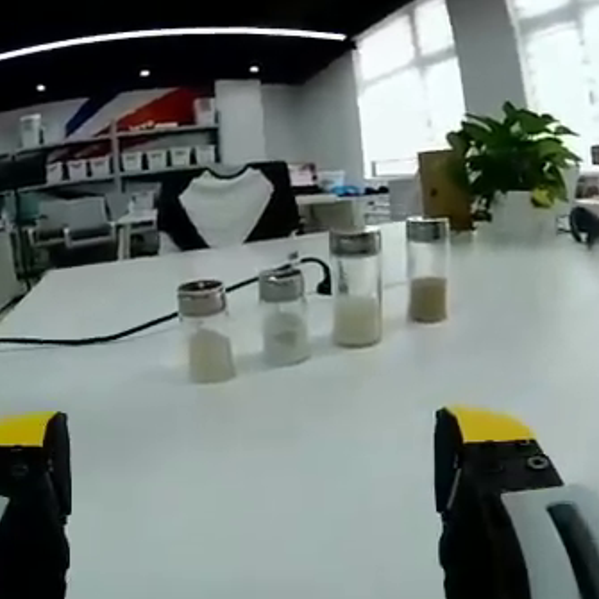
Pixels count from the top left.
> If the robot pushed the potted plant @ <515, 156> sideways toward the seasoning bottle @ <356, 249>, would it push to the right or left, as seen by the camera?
left
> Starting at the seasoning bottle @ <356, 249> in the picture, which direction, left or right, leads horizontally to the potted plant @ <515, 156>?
right
